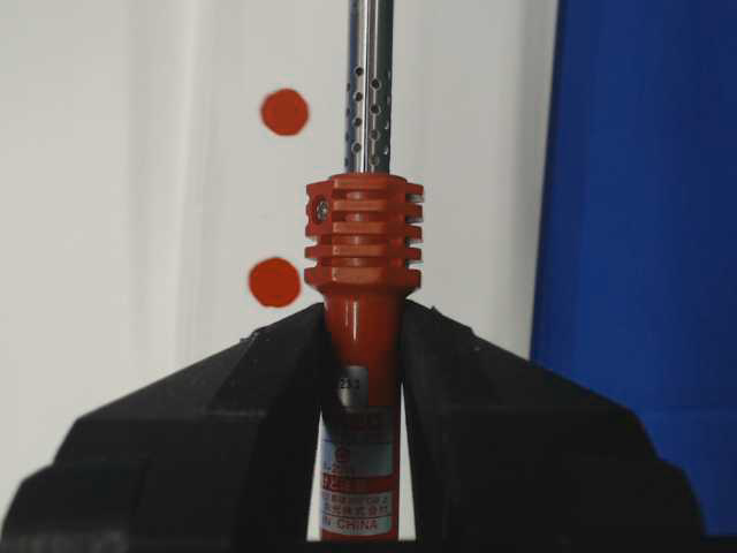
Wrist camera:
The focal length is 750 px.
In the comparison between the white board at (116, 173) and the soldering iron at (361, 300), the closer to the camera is the soldering iron.
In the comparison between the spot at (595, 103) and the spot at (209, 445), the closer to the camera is the spot at (209, 445).
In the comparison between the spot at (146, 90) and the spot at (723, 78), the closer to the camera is the spot at (146, 90).
